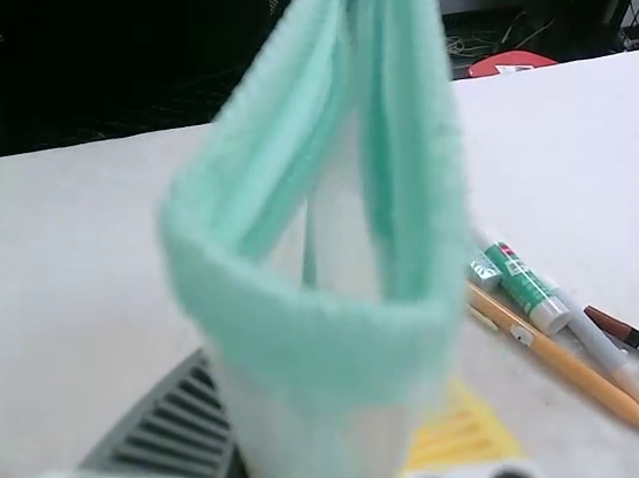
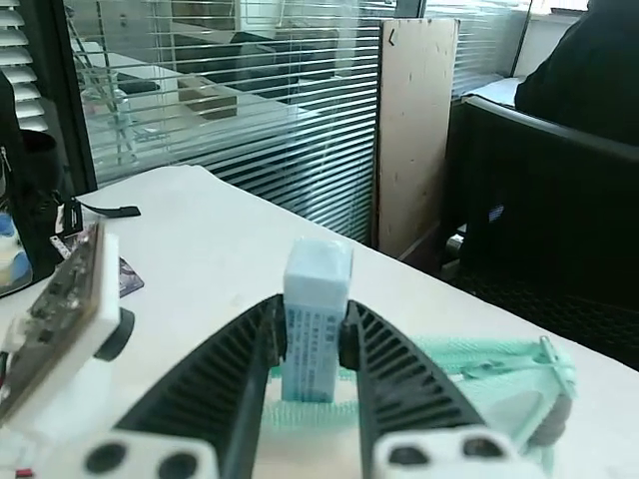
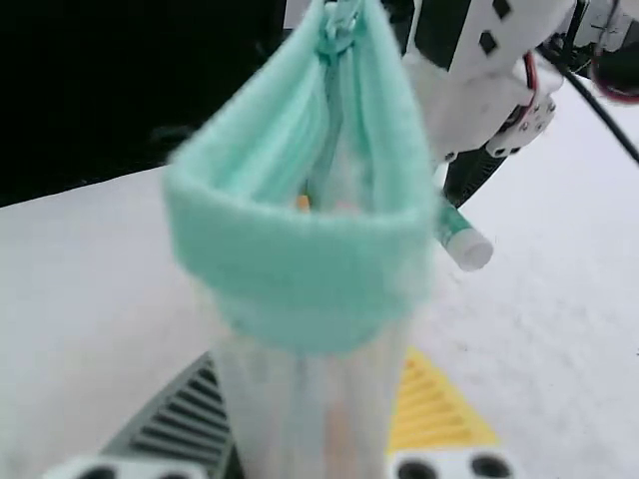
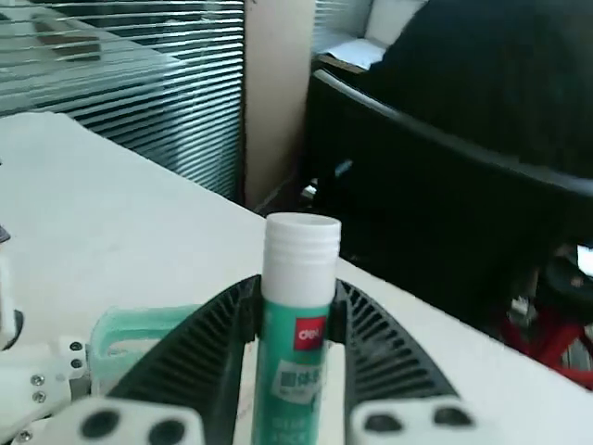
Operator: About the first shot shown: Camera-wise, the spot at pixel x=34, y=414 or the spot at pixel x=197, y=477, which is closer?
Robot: the spot at pixel x=197, y=477
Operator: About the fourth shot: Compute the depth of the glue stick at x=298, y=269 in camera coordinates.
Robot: 126 millimetres
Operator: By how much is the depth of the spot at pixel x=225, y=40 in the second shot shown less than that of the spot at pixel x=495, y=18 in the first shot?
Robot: 1762 millimetres
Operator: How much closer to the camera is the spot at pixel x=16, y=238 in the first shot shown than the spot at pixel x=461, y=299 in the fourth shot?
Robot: 502 millimetres
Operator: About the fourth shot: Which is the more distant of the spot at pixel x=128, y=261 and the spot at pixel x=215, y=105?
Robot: the spot at pixel x=215, y=105
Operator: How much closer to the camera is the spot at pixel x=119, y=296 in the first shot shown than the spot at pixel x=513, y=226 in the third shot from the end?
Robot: 355 millimetres
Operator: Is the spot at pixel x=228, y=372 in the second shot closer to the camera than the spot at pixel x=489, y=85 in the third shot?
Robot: yes
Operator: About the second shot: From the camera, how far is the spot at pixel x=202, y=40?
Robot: 832 millimetres
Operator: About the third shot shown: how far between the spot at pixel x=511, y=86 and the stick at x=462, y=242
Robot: 75 millimetres
